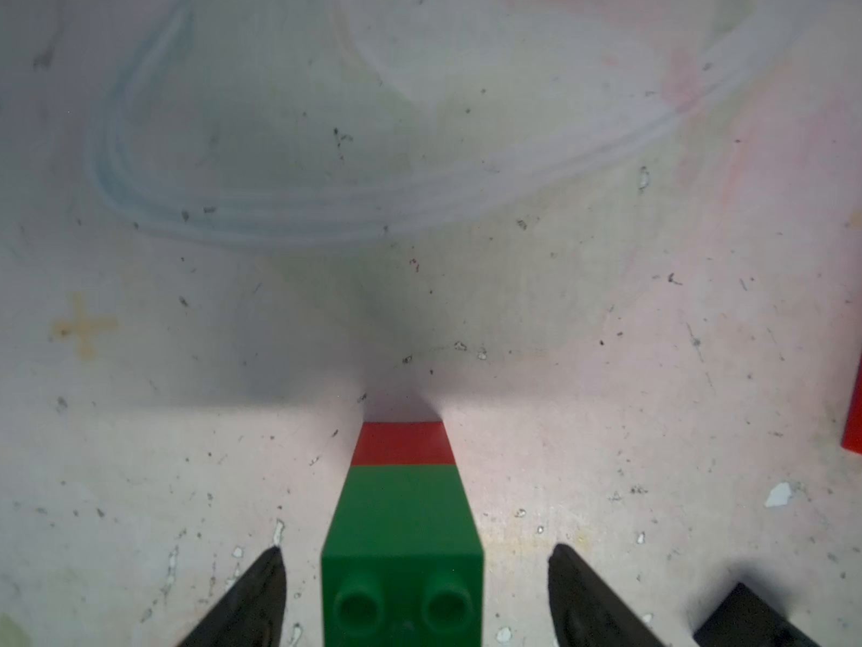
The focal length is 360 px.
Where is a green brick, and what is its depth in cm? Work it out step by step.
Position in the image: (402, 532)
Edges: (322, 556), (483, 556)
Apparent size = 483 - 322 = 161 px
Actual size ≈ 3.1 cm
Depth = focal length · actual size / apparent size = 360 · 3.1 / 161 = 6.9 cm
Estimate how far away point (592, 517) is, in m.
0.151
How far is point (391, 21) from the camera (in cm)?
12.7
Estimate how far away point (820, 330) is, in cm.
14.3
